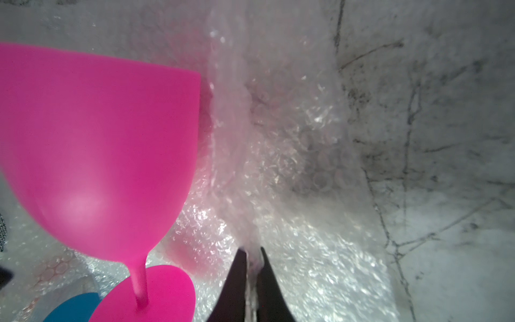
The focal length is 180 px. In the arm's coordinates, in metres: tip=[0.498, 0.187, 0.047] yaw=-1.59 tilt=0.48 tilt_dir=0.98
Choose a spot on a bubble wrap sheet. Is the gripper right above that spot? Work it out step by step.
Bubble wrap sheet: pixel (279, 192)
Where the gripper would land: (270, 227)
Offset right in the picture ≈ 0.006 m
Offset up in the picture ≈ 0.025 m
Picture right, in the arm's axes = (cos(yaw), sin(yaw)) = (cos(-1.59), sin(-1.59)) = (-0.019, -1.000)
Picture up, in the arm's axes = (-sin(yaw), cos(yaw)) = (1.000, -0.019)
Move = offset right * picture right + offset up * picture up = 0.006 * (-0.019, -1.000) + 0.025 * (1.000, -0.019) = (0.025, -0.006) m
Target = tip + move = (0.498, 0.187) + (0.025, -0.006) = (0.523, 0.181) m
Distance to move = sqrt(0.025^2 + (-0.006)^2) = 0.026 m
Lined up (within 0.02 m)? 0.026 >= 0.02, so no
